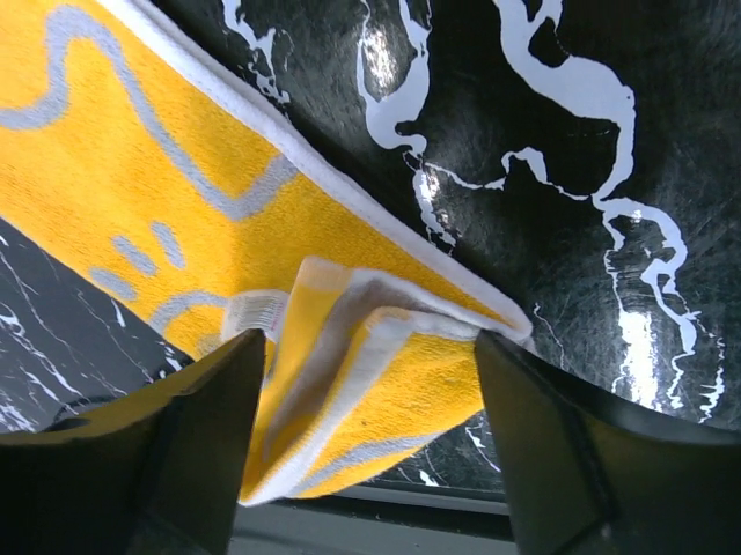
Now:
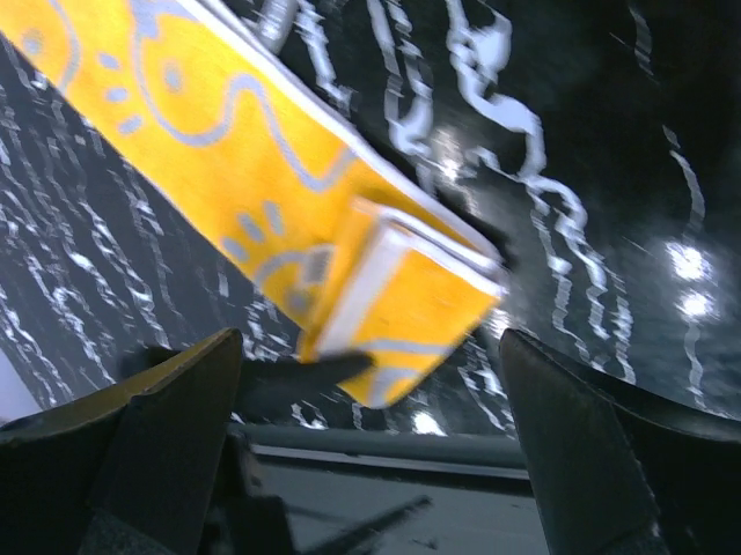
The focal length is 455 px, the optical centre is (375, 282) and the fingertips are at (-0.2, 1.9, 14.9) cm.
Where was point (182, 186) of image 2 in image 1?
[7, 189]
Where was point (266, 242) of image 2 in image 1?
[162, 276]
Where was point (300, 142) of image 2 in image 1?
[194, 138]
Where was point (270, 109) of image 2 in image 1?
[130, 76]
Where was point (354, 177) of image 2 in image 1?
[296, 204]
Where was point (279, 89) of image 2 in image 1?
[141, 41]
